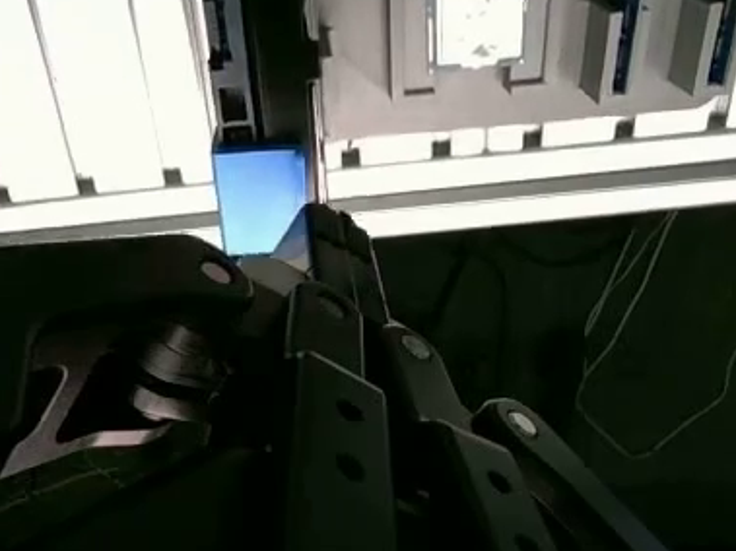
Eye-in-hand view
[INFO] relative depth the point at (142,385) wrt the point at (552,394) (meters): -1.44
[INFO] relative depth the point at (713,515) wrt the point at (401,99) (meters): 1.48
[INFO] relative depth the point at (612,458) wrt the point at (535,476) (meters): 1.55
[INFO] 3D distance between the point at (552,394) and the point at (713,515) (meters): 0.57
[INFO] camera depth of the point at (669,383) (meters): 1.57
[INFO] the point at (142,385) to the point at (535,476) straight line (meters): 0.06
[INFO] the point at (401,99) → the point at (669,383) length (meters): 1.41
